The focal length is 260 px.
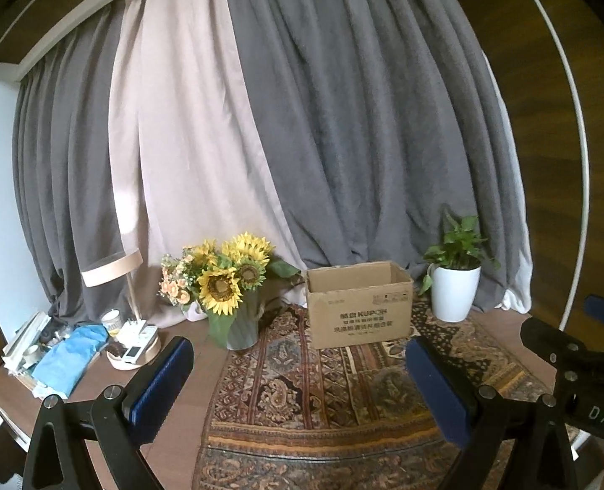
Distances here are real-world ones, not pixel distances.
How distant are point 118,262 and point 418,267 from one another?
81.7cm

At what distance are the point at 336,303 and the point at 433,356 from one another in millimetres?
444

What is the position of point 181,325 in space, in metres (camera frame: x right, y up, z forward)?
(-0.381, -0.250, 0.724)

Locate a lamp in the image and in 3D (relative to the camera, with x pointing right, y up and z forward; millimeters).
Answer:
(113, 268), at (-423, -46, 464)

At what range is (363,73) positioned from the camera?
0.531 meters

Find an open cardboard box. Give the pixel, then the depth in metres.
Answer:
[359,305], 0.517 metres

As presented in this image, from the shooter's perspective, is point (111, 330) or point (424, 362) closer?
point (424, 362)

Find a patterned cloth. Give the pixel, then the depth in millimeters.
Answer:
(323,403), 397 millimeters

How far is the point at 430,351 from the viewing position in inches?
3.33

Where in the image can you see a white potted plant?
[456, 284]

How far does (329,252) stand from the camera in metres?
0.688

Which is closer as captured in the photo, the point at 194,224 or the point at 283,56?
the point at 283,56

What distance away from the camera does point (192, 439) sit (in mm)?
322

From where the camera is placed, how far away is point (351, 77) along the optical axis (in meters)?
0.565

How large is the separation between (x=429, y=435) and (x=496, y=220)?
506mm

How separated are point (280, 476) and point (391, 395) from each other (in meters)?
0.244

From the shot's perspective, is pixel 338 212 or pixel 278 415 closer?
pixel 278 415

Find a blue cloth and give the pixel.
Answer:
(71, 359)

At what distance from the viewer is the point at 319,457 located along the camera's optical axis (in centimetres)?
28.8

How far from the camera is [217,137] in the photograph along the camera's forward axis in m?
0.590

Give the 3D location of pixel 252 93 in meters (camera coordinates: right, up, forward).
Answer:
(-0.133, 0.415, 0.606)

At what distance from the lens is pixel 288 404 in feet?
1.326
